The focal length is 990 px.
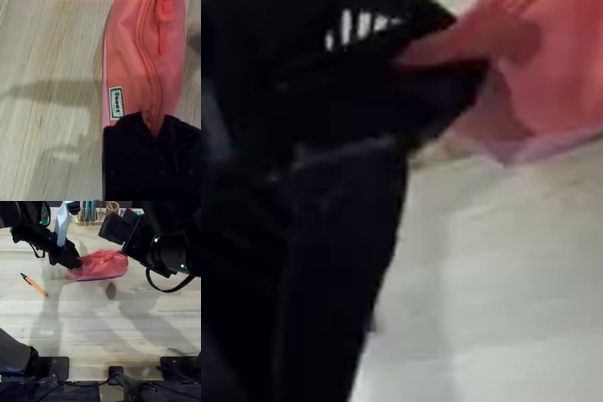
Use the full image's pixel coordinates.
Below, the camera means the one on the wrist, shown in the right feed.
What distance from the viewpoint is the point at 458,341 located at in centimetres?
50.1

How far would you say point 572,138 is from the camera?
0.43m

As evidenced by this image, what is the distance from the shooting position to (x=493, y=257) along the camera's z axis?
486 mm

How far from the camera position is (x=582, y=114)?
1.342ft

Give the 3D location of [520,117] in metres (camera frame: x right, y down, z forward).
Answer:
(0.050, -0.035, 0.421)

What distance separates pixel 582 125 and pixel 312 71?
11.7 cm

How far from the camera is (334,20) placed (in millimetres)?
387

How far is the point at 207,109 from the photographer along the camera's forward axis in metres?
0.35

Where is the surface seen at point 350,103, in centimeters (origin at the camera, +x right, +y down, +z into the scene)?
(-1.8, -3.6, 37.5)

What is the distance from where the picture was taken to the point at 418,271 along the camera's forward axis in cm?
51.4

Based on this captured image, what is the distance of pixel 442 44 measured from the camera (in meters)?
0.39

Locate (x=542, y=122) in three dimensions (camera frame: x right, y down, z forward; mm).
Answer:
(59, -33, 420)

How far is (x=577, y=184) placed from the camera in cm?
45.5
